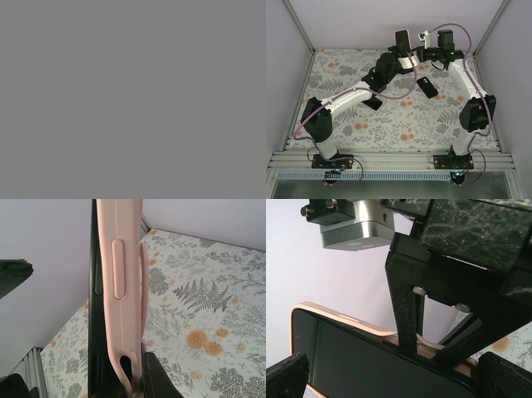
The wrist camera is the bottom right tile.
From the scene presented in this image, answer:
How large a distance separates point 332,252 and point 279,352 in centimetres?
24.0

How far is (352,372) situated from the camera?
0.401 feet

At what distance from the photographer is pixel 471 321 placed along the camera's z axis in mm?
103

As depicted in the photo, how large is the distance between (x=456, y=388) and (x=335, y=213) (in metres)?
0.110

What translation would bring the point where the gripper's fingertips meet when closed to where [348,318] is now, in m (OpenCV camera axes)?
(-0.032, -0.020, 0.030)

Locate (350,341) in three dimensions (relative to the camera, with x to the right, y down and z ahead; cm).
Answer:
(-3.2, 2.8, 11.7)

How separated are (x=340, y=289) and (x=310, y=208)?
1.062ft

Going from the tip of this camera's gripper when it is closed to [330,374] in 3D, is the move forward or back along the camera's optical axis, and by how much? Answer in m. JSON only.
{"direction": "forward", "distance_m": 0.037}

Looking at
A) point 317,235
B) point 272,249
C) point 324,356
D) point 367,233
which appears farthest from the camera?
point 317,235

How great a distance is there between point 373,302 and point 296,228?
0.760 feet

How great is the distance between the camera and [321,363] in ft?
0.442

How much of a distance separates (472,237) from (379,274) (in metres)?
0.406

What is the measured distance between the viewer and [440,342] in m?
0.124

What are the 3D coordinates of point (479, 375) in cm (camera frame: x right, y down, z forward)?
(4.2, 4.1, 9.7)

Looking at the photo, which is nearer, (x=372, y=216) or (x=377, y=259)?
(x=372, y=216)

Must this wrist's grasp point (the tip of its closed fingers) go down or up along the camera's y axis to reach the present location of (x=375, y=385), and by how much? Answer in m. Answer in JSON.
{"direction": "down", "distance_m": 0.022}

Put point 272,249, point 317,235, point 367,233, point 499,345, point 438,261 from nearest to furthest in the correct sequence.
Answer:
point 438,261
point 367,233
point 272,249
point 317,235
point 499,345

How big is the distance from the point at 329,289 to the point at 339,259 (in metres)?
0.075

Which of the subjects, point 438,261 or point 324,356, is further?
point 324,356

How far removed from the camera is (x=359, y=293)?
0.429 meters

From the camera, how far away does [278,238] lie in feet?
1.133

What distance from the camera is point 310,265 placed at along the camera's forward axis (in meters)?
0.374

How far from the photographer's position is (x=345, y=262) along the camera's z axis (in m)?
0.409

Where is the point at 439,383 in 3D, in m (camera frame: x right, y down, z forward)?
(0.021, 0.045, 0.096)

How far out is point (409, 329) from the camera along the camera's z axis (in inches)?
3.90

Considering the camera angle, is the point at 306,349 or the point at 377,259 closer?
the point at 306,349

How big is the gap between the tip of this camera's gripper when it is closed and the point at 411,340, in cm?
1.6
